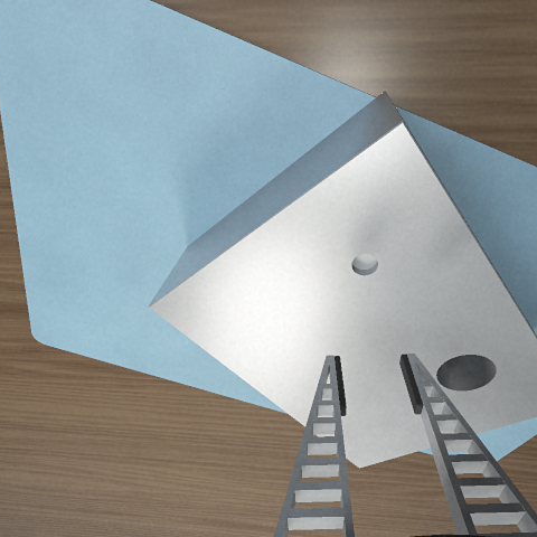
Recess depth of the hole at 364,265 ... 0.4 centimeters
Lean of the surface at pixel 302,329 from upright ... 90°
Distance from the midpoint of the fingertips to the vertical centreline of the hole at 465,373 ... 7.0 centimeters
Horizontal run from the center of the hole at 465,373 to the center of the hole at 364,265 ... 8.8 centimeters
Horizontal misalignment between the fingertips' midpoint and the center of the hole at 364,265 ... 2.4 centimeters
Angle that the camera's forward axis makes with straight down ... 37°
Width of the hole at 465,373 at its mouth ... 2.9 centimeters
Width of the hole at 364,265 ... 1.1 centimeters
